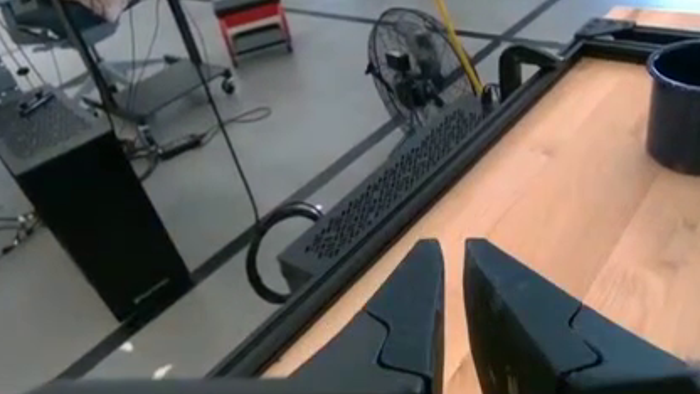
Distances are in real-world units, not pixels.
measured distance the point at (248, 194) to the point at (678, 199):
1.88 meters.
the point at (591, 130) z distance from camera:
0.54 meters.
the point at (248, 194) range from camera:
2.19 meters.
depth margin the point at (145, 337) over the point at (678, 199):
1.30 meters.
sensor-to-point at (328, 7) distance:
3.90 meters.
